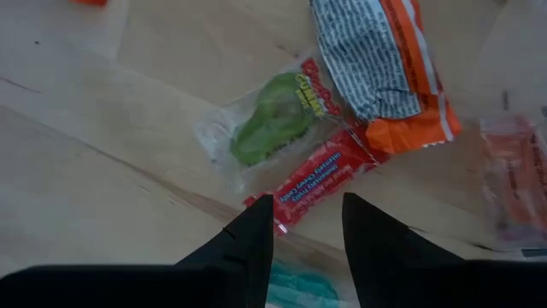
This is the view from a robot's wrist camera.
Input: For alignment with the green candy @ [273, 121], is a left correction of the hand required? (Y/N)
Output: Y
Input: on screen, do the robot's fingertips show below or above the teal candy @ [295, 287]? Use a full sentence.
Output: The robot's fingertips appear above the teal candy @ [295, 287] in the photo.
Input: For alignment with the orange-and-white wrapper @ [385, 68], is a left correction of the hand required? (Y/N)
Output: N
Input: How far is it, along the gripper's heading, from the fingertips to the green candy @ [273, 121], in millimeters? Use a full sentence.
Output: Along the tool axis, the green candy @ [273, 121] sits beyond the tool tip by 28 millimeters.
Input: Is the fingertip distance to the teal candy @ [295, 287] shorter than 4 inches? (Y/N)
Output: Y
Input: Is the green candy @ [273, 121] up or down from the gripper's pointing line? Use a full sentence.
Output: In the tool frame, the vertical direction toward the green candy @ [273, 121] is up.
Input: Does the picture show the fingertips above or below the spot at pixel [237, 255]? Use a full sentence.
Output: The fingertips appear above the spot at pixel [237, 255] in the picture.
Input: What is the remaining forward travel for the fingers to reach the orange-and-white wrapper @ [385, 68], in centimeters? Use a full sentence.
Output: Only counting the approach direction, the orange-and-white wrapper @ [385, 68] is forward of the fingertip plane by 1.4 centimeters.
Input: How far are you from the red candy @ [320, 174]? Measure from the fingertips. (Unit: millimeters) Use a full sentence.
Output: From the end effector fingertips to the red candy @ [320, 174] it is 20 millimeters.
